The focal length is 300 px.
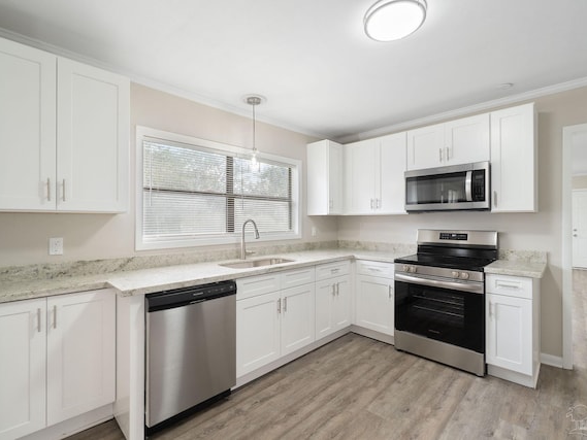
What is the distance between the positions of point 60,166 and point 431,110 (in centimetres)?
345

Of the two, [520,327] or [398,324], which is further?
[398,324]

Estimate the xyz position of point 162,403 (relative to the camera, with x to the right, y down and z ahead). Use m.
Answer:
(-0.83, 1.16, 1.92)

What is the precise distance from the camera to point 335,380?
2.55m

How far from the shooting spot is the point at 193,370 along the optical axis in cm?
207

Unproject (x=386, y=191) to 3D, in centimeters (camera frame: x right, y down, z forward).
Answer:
(111, -34, 363)

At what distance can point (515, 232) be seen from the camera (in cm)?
299

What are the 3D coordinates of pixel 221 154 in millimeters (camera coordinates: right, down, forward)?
(-748, -683, 3142)

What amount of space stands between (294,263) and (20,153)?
2102mm

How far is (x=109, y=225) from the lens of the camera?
2.39 meters

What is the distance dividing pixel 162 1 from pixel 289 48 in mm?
826

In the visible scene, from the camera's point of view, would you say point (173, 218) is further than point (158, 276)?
Yes

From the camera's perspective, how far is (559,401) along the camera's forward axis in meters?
2.23

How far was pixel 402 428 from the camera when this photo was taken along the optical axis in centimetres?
197

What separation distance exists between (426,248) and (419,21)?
8.13 ft

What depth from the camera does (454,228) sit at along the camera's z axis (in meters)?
3.36

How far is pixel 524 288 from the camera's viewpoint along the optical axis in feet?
7.91

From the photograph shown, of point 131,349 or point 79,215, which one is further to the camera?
point 79,215

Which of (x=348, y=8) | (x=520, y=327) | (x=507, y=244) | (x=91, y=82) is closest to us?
(x=348, y=8)

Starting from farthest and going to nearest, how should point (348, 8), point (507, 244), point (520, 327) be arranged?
point (507, 244) > point (520, 327) > point (348, 8)

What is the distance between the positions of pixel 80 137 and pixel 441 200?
10.3ft

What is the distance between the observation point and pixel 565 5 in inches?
67.0

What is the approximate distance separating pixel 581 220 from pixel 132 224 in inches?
407
